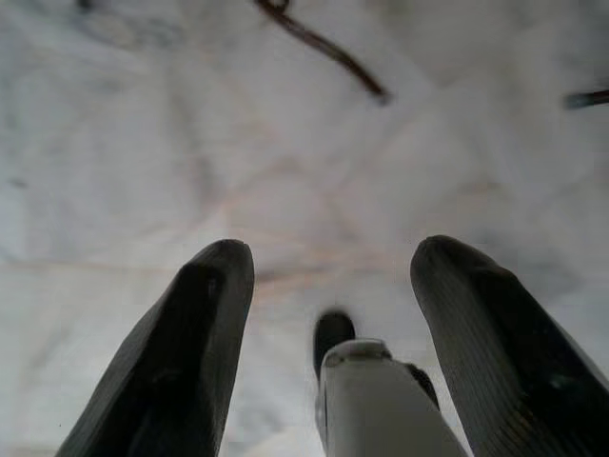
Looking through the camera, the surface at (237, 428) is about 0.677 m away.
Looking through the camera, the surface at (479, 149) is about 0.812 m away.
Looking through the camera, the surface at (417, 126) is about 0.815 m away.
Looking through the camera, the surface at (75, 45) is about 0.862 m away.
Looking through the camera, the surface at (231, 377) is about 0.081 m away.
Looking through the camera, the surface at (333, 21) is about 0.842 m away.
